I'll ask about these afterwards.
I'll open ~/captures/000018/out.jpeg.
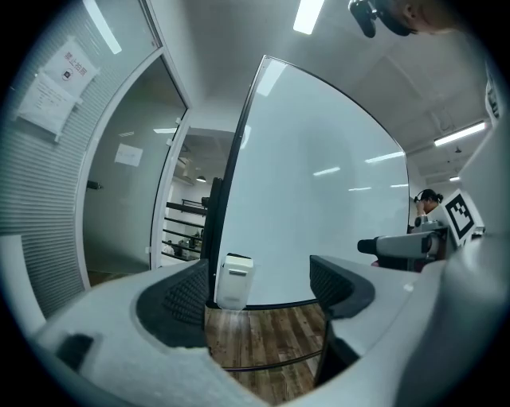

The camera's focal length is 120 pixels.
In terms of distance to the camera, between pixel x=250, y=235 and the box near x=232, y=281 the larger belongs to pixel x=250, y=235.
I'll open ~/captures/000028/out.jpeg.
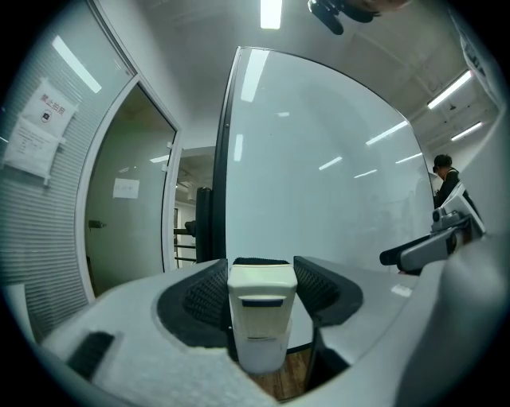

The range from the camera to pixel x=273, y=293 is 2.6 inches.
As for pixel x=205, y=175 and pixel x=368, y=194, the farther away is pixel x=205, y=175.
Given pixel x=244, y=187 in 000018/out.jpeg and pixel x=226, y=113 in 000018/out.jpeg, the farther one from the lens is pixel x=226, y=113 in 000018/out.jpeg.
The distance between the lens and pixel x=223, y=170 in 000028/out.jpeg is 6.8 inches.
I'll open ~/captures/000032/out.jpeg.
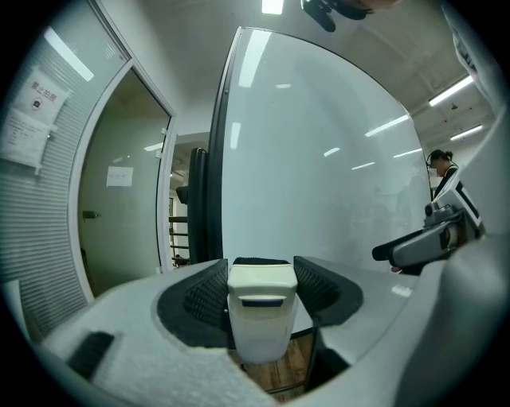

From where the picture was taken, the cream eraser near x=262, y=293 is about 2.7 inches away.
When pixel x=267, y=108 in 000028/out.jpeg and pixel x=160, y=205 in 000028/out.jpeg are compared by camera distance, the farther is pixel x=160, y=205 in 000028/out.jpeg.
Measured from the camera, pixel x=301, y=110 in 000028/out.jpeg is 8.4 inches away.
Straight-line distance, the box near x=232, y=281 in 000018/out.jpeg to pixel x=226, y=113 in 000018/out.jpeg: 76.8 inches.
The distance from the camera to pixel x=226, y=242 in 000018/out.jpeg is 10.3 inches.
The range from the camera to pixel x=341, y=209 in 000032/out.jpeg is 6.9 inches.
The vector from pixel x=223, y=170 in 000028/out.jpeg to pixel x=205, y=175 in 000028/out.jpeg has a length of 135.3 inches.
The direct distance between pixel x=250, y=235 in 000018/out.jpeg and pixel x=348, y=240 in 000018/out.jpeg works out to 13.1 inches.
